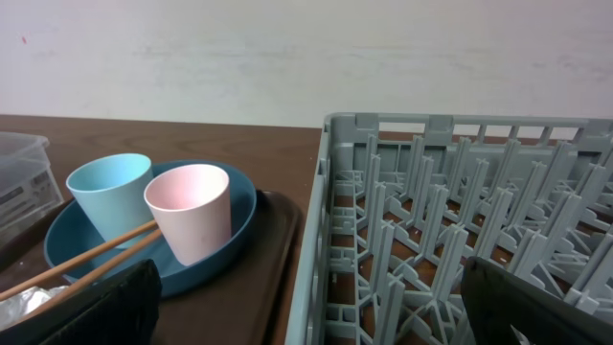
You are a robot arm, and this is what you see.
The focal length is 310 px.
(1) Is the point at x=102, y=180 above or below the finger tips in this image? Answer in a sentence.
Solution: The point at x=102, y=180 appears above the finger tips in the image.
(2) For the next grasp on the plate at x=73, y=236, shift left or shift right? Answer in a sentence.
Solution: For alignment with the plate at x=73, y=236, the direction of travel is left.
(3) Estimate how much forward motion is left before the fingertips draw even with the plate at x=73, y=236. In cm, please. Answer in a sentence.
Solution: The forward distance from the fingertips along the gripper's axis to the plate at x=73, y=236 is 18.0 cm.
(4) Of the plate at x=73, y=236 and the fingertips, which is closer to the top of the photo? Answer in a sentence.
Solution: The plate at x=73, y=236 is nearer the top of the photo than the fingertips.
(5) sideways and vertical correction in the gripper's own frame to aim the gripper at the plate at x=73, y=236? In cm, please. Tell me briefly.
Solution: The gripper should go 23.2 cm left and 11.6 cm down.
